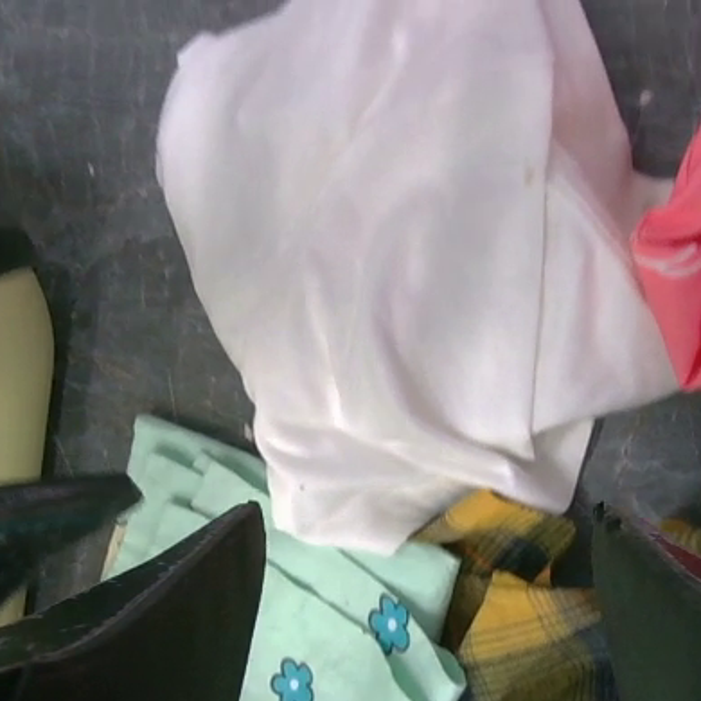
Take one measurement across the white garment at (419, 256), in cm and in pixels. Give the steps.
Actual size ≈ 18.1 cm
Edges: (214, 325), (649, 180)
Apparent size = √((649 − 214)² + (325 − 180)²) = 459 px
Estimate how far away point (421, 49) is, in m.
0.244
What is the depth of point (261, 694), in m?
0.332
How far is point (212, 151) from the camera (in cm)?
26.8
